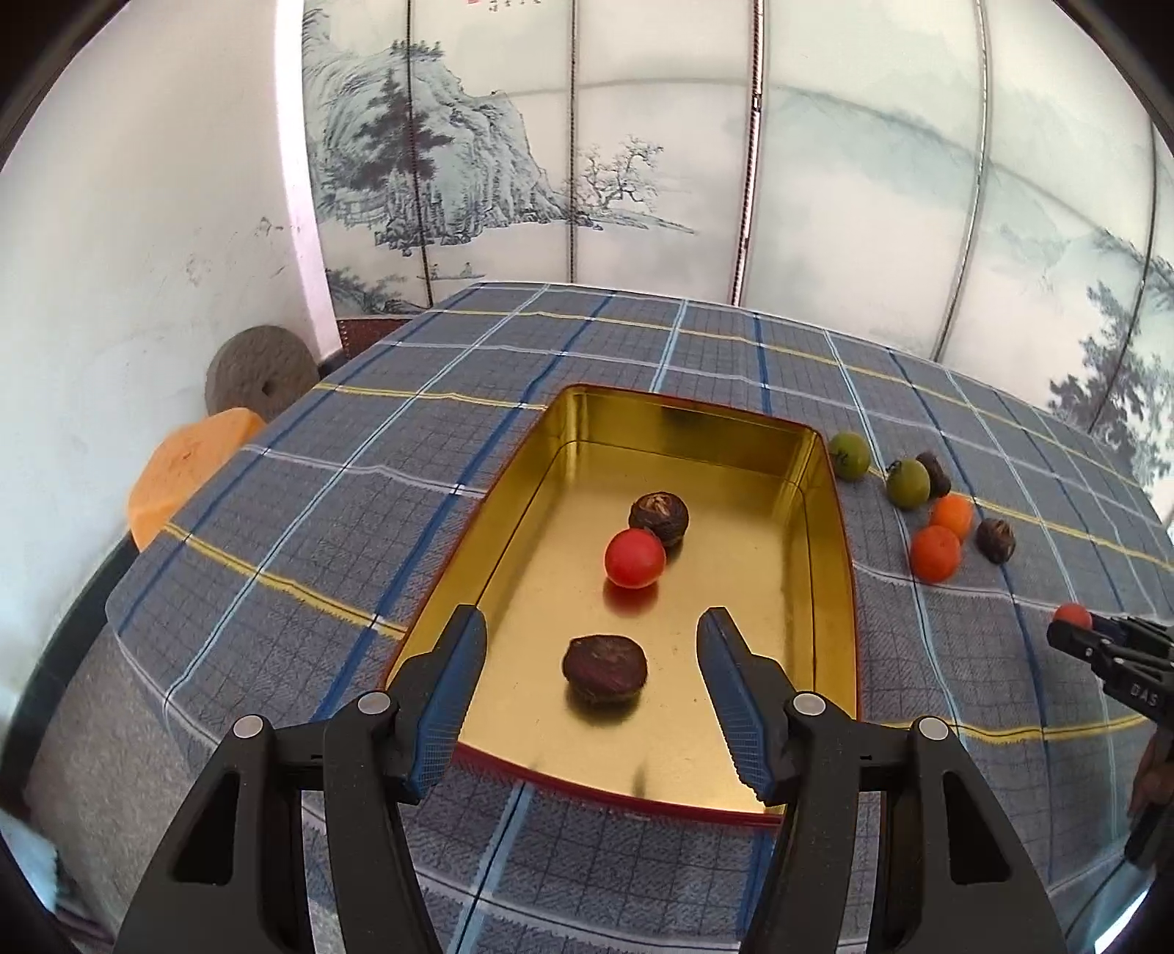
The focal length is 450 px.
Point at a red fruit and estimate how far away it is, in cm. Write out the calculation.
Pixel: (633, 561)
Opposite edges: (604, 558), (665, 558)
Apparent size = 665 - 604 = 61 px
Physical size ≈ 3.1 cm
Distance = focal length · physical size / apparent size = 450 · 3.1 / 61 = 22.9 cm
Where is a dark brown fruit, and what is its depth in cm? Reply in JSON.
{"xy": [605, 671], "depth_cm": 17.3}
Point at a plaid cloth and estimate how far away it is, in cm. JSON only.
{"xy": [275, 597], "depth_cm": 21.8}
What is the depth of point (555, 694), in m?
0.19
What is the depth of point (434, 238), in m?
1.16
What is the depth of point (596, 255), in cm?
104.7
